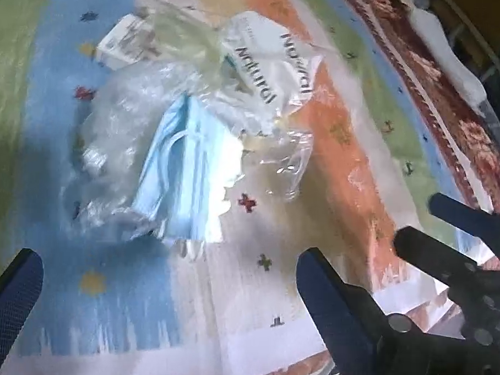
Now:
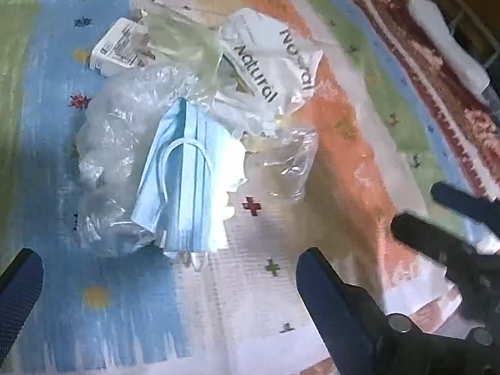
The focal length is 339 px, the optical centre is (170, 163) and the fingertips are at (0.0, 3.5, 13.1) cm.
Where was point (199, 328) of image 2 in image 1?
[192, 318]
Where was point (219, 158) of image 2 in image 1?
[219, 153]
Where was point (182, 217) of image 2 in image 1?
[181, 206]
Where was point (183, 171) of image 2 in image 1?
[184, 163]
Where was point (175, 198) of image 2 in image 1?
[175, 188]
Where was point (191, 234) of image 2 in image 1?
[190, 223]
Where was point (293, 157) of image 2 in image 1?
[289, 157]
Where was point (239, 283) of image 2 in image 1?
[232, 276]
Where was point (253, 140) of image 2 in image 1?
[251, 139]
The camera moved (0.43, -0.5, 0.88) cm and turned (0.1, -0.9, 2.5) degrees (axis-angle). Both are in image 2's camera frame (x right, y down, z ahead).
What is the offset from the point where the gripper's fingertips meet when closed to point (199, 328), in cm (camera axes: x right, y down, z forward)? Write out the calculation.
In image 1: (192, 318)
Lens distortion: too large to triangulate
Depth ≈ 22.7 cm
Right of the camera ≈ 2.1 cm
Down from the camera ≈ 12.1 cm
Offset = (right, down, depth) - fingertips = (2.1, 12.1, 22.7) - (0.0, 3.5, 13.1) = (2.1, 8.6, 9.6) cm
Between the fingers? no
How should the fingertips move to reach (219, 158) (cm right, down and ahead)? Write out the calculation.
In image 1: (219, 153)
Lens distortion: small
Without the rotation = (219, 153) rotated by (-0.1, 0.9, -2.5) degrees = (224, 151)
Parallax in y = 151 - 158 = -7 px, too small to triangulate
Depth ≈ 23.4 cm
Right of the camera = (x - centre x) · depth / focal length = (219 - 170) · 23.4 / 339 = 3.4 cm
Down from the camera = (y - centre y) · depth / focal length = (158 - 163) · 23.4 / 339 = -0.3 cm
Offset = (right, down, depth) - fingertips = (3.4, -0.3, 23.4) - (0.0, 3.5, 13.1) = (3.4, -3.8, 10.3) cm
Between the fingers? no
